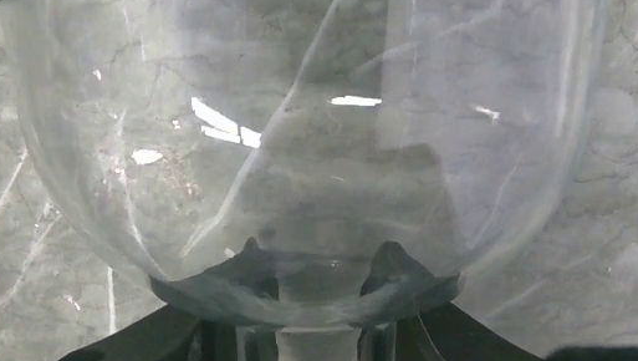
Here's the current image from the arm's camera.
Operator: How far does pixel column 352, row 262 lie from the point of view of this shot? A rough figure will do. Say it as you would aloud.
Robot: Three inches
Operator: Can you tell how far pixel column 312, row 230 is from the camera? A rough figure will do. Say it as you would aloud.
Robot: Three inches
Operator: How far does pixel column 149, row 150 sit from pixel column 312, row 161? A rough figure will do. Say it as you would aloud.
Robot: One inch
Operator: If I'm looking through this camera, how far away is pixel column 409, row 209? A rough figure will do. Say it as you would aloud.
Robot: Three inches
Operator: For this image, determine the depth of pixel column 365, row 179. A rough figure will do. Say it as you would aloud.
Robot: Three inches
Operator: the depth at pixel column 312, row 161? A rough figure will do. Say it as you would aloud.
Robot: Three inches
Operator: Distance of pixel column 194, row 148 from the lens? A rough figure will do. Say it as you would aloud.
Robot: Three inches
